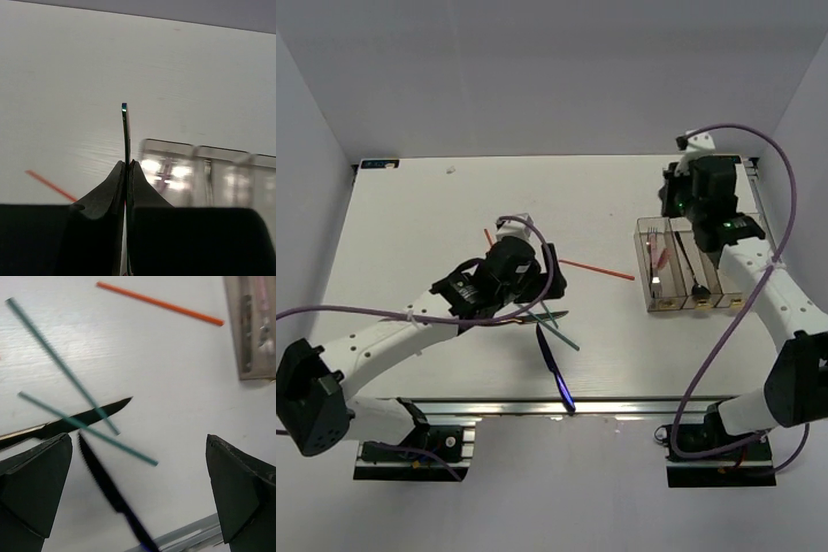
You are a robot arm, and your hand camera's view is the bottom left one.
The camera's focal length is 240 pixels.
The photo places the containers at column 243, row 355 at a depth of 37.1 cm.
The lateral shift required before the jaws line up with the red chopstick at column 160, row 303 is 2.2 cm right.
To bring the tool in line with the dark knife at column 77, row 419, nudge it left.
